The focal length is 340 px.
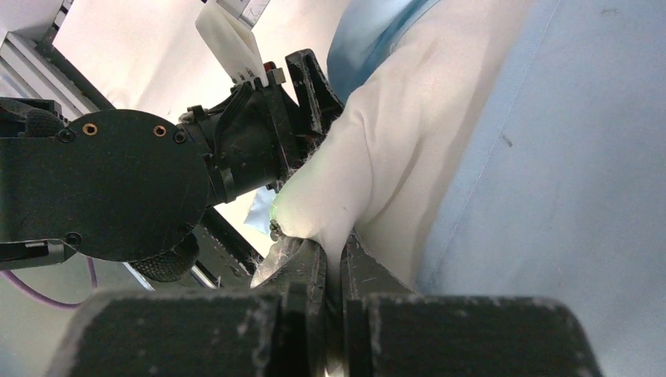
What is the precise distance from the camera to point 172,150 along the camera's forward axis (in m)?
0.127

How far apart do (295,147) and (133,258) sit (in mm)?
110

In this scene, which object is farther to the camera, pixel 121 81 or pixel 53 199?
pixel 121 81

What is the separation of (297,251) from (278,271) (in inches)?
0.67

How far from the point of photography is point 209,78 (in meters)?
0.416

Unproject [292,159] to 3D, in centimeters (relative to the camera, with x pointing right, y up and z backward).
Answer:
(-2.7, 1.8, -20.8)

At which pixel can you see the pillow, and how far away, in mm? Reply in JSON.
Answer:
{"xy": [386, 149], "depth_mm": 140}

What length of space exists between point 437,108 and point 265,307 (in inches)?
5.52

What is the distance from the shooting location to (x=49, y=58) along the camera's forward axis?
50.1cm

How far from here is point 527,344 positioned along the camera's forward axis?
1.19 inches

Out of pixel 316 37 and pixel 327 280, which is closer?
pixel 327 280

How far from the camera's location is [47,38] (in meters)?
0.509

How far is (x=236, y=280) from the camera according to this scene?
41.5cm

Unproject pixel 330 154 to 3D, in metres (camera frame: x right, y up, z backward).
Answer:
(-0.002, 0.013, -0.130)

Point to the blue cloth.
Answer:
(565,158)

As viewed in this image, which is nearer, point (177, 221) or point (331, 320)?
point (331, 320)

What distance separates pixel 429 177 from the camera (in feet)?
0.498

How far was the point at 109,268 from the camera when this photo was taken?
473 mm

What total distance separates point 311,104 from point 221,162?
6.4 cm
